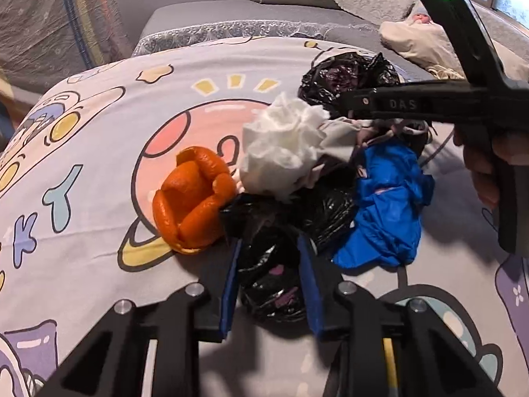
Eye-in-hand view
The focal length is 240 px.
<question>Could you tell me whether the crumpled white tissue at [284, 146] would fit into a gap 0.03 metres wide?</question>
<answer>no</answer>
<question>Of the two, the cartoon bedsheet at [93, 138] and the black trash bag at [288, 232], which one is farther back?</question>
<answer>the cartoon bedsheet</answer>
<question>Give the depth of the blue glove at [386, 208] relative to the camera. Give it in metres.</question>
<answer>0.141 metres</answer>
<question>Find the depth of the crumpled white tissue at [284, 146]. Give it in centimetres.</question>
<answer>11.7 centimetres</answer>
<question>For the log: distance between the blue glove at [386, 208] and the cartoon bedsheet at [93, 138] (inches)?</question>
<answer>10.7 inches</answer>
